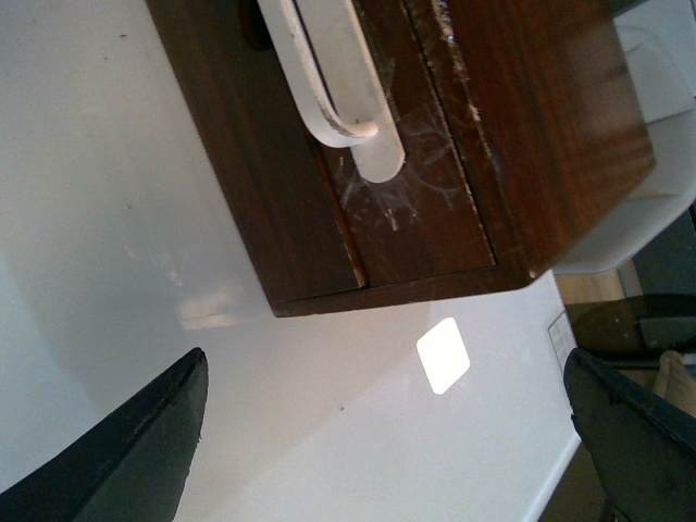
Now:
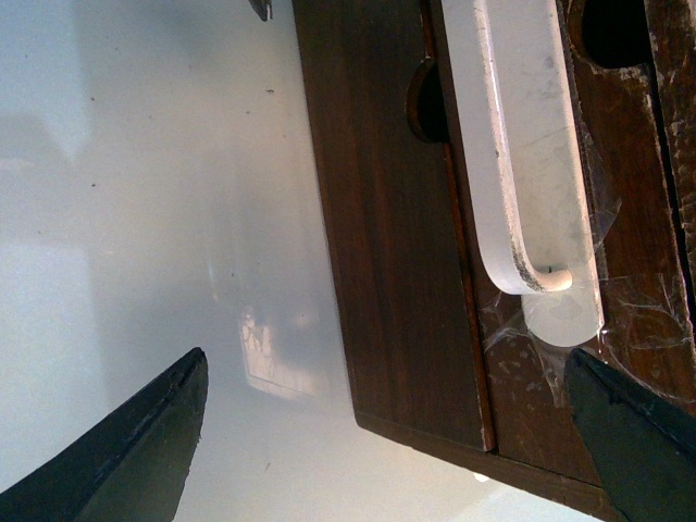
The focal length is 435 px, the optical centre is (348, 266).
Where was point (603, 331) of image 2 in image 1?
[405, 159]
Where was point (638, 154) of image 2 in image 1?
[395, 19]
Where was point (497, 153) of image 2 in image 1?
[293, 36]
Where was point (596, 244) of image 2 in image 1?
[386, 95]
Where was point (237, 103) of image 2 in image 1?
[93, 51]
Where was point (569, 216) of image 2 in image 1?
[364, 79]
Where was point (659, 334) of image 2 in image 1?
[435, 148]
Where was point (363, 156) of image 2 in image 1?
[219, 77]
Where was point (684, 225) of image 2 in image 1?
[429, 63]
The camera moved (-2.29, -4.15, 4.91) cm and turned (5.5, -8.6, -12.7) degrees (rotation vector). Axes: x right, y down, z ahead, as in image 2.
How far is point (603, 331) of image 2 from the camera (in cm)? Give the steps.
In image 1: (405, 159)
Lens distortion: small
Without the rotation = (405, 159) rotated by (-5.5, 8.6, 12.7) degrees = (489, 222)
Disparity in x = 489 - 603 = -114 px
Pixels from centre = 489 - 348 = 141 px
Depth = (focal length · move right - pixels from centre · move ahead) / disparity = (435 · (-2.29) - 141 · 4.91) / (-114) = (-996.15 - 692.31) / (-114) = -1688.46 / (-114) = 14.8 cm
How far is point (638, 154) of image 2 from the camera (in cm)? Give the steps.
In image 1: (395, 19)
Lens distortion: small
Without the rotation = (395, 19) rotated by (-5.5, 8.6, 12.7) degrees = (507, 87)
Disparity in x = 507 - 638 = -131 px
Pixels from centre = 507 - 348 = 159 px
Depth = (focal length · move right - pixels from centre · move ahead) / disparity = (435 · (-2.29) - 159 · 4.91) / (-131) = (-996.15 - 780.69) / (-131) = -1776.84 / (-131) = 13.6 cm
